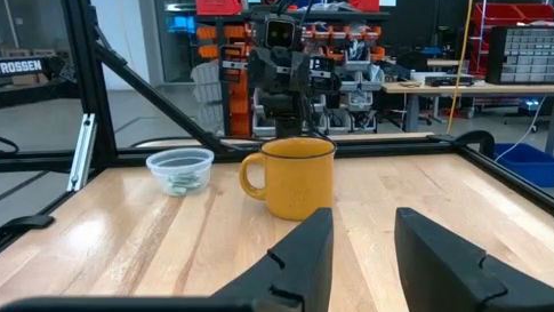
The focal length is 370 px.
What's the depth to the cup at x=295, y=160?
Roughly 0.477 m.
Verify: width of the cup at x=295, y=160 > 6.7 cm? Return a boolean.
True
